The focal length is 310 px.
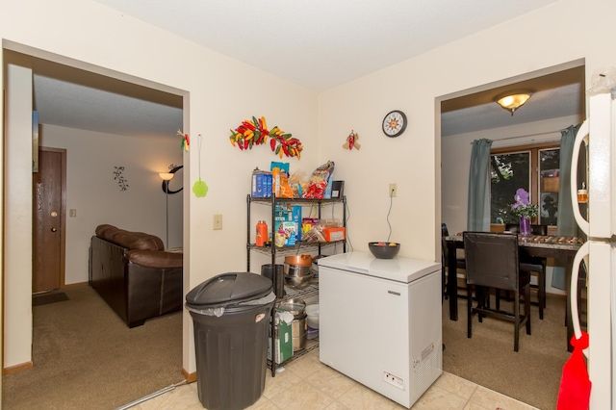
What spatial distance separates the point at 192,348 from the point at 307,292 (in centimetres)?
96

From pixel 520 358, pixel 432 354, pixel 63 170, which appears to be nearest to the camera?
pixel 432 354

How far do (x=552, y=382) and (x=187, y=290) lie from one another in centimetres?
260

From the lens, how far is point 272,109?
8.74ft

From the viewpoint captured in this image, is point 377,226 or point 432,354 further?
point 377,226

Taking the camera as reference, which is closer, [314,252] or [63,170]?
[314,252]

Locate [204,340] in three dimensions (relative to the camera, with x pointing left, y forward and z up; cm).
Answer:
(60, 177, -78)

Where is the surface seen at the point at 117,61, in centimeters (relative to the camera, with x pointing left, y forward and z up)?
(113, 182, 85)

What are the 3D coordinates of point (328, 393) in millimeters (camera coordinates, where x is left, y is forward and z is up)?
(-135, 1994, -1225)

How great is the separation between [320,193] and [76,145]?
415 cm

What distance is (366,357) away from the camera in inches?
79.8

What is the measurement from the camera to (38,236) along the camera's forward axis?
14.3 feet

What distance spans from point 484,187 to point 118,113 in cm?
518

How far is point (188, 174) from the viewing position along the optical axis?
214 centimetres

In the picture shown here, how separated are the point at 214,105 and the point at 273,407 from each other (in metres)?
2.06

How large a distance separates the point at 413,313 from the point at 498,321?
198 cm

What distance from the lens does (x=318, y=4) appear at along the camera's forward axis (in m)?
1.73

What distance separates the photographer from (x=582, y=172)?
3768mm

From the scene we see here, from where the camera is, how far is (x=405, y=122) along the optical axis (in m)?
2.43

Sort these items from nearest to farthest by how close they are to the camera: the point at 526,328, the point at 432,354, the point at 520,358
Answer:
the point at 432,354 < the point at 520,358 < the point at 526,328

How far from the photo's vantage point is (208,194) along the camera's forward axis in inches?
87.7

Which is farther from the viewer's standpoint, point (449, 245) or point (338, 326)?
point (449, 245)

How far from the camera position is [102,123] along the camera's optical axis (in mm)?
4324
